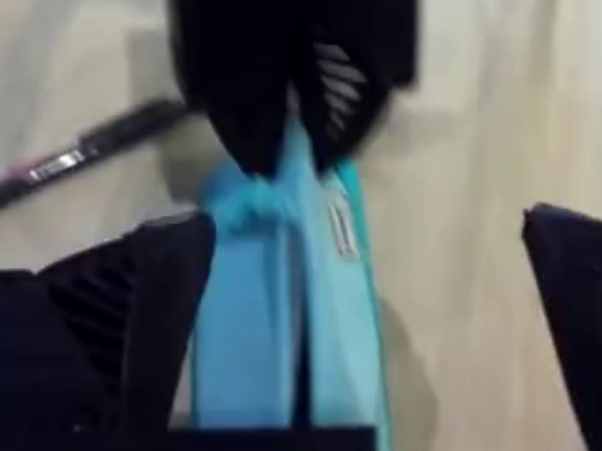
[request] Which of the two, the bag at (x=250, y=327) or the surface at (x=30, y=263), is further from the camera?
[reply] surface at (x=30, y=263)
[request] Say how far the surface at (x=507, y=54) is from the bag at (x=250, y=327). In millimeters, please. Number only.
[reply] 246
[request] Depth estimate for the surface at (x=189, y=405), please. In millimeters, please. Number only.
[reply] 325
[request] What is the depth value of the surface at (x=299, y=176), in millimeters? Number only.
[reply] 263
[request] is the camera less than 200 millimeters away from the surface at (x=407, y=248)
[reply] no
[request] Less than 200 millimeters from the camera: is that where the surface at (x=507, y=54) is?
[reply] no
